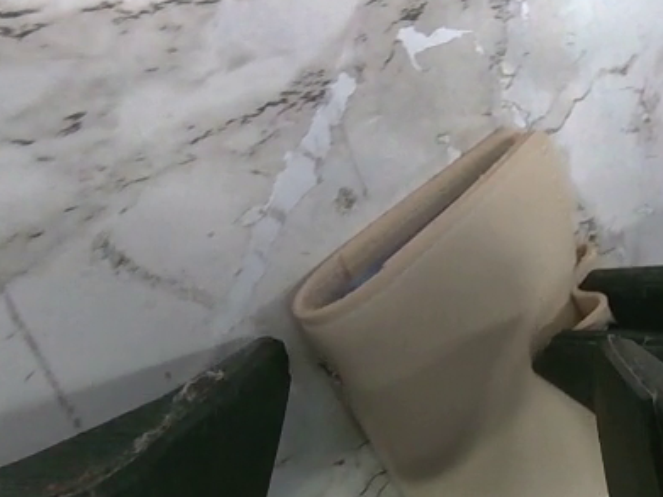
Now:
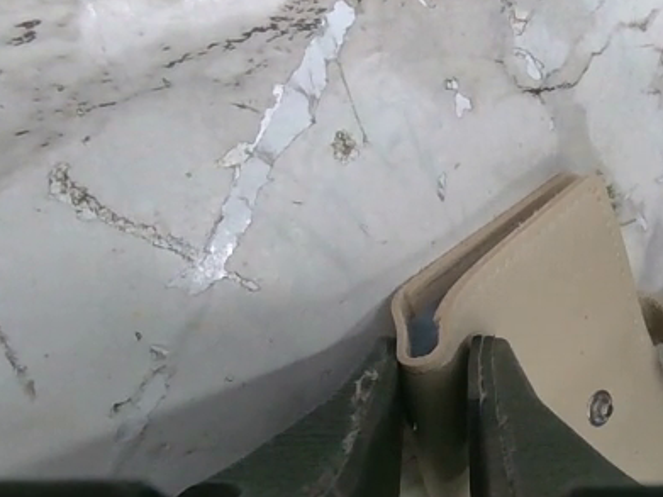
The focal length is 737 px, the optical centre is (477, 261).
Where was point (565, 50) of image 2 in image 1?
[549, 98]
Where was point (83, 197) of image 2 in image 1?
[121, 260]
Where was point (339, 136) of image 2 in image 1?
[342, 192]
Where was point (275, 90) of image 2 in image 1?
[285, 156]
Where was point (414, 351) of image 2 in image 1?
moved
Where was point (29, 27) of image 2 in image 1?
[75, 119]
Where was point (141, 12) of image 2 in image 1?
[169, 98]
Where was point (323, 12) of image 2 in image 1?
[327, 84]
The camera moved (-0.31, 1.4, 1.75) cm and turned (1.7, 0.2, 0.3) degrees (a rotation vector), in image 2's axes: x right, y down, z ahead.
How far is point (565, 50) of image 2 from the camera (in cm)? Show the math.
Same point in image 1: (549, 98)
Lens distortion: small
Without the rotation = (549, 98) rotated by (-1.7, -0.2, -0.3) degrees = (545, 120)
Shift in y = 120 - 50 = 70 px
Pixels from centre = 120 - 261 = -141 px
Depth = (focal length * move down - pixels from centre * move ahead) / shift = (737 * 1.4 - (-141) * 1.75) / 70 = (1031.8 - (-246.75)) / 70 = 1278.55 / 70 = 18.3 cm
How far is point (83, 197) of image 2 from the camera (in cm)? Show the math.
Same point in image 1: (121, 260)
Lens distortion: small
Without the rotation = (121, 260) rotated by (-1.7, -0.2, -0.3) degrees = (118, 284)
Shift in y = 284 - 197 = 87 px
Pixels from centre = 284 - 261 = 23 px
Depth = (focal length * move down - pixels from centre * move ahead) / shift = (737 * 1.4 - 23 * 1.75) / 87 = (1031.8 - 40.25) / 87 = 991.55 / 87 = 11.4 cm
